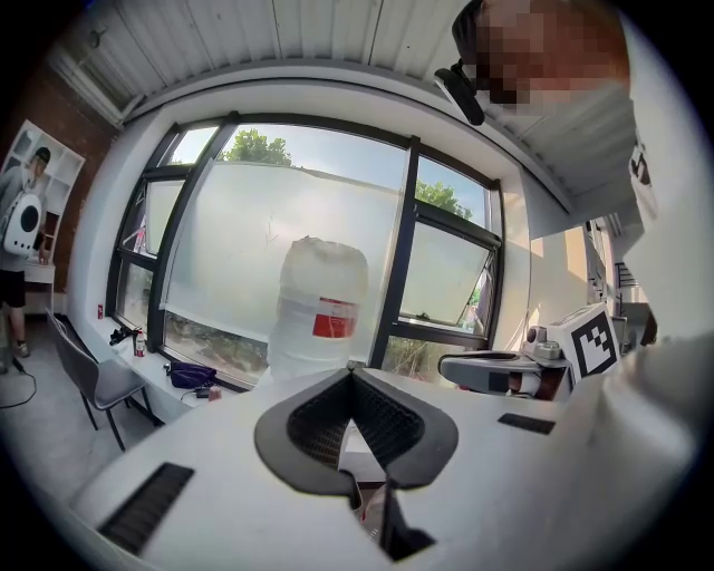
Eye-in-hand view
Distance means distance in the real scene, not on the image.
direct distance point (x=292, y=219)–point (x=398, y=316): 95 centimetres
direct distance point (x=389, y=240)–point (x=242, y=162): 135 centimetres
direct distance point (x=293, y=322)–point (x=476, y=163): 195 centimetres
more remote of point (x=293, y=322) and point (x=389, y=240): Point (x=389, y=240)
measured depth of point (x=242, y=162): 104 centimetres
